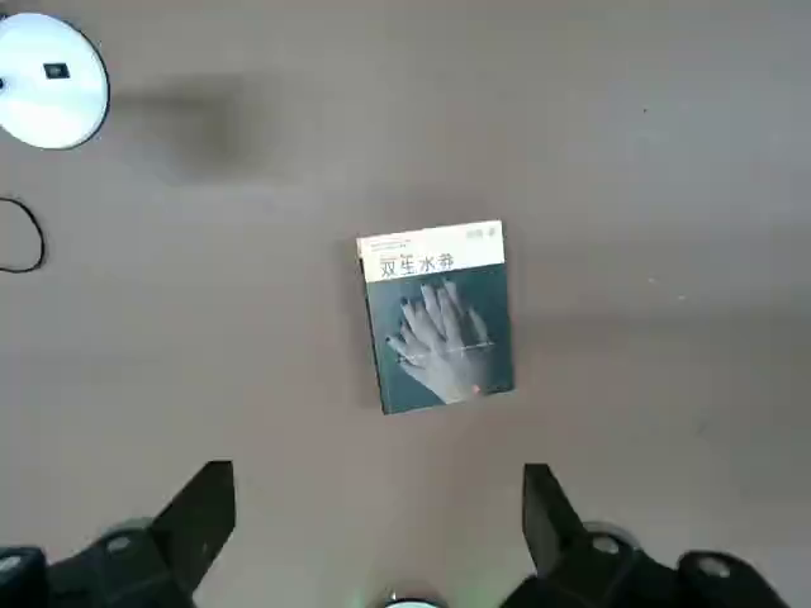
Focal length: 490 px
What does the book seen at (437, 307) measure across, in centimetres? 16.3 centimetres
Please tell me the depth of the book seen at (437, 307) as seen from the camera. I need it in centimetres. 57.1 centimetres
